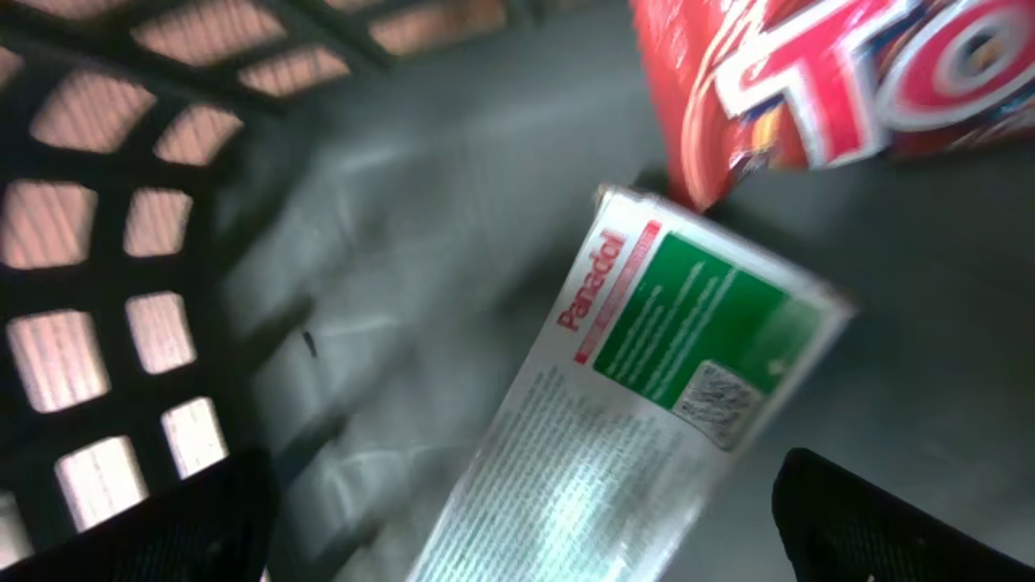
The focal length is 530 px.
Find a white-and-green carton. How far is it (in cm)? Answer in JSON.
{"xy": [691, 328], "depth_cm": 10.7}
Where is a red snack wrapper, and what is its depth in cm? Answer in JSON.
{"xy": [802, 83], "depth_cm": 9.6}
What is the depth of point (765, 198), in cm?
12.2
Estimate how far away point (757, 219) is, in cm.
12.3
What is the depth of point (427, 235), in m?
0.140
